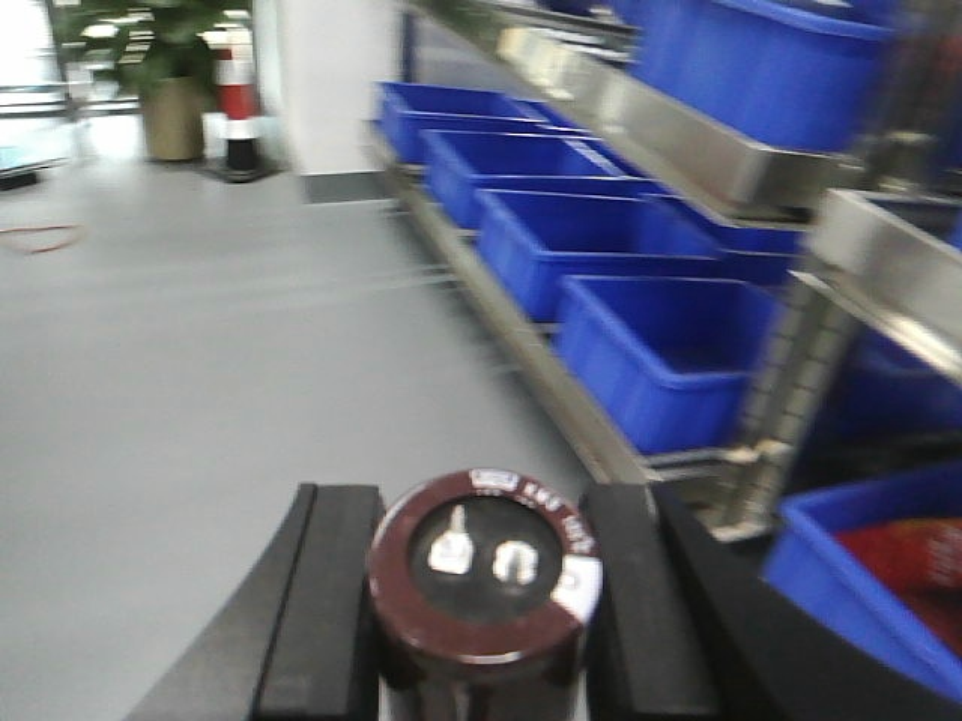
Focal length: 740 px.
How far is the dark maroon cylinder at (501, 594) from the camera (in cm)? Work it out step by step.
Actual size ≈ 3.0 cm
Opposite edges: (369, 594), (600, 594)
Size in the image = 600 - 369 = 231 px
Distance from the camera = focal length · actual size / size in the image = 740 · 3.0 / 231 = 9.6 cm
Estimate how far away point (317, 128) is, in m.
2.586
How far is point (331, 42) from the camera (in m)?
2.463
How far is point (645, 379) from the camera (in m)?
1.191
